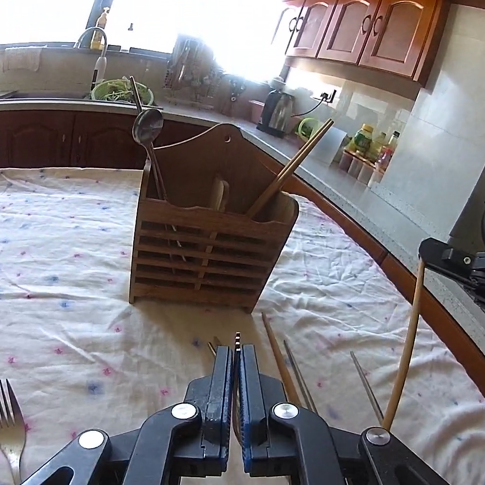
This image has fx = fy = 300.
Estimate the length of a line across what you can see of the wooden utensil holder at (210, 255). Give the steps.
Real span ≈ 19.2 cm
Edges: (206, 305), (227, 124)
Span in the image = √((227 − 206)² + (305 − 124)²) = 182 px
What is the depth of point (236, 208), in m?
0.32
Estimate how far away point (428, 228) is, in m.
0.80
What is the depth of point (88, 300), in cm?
28.2
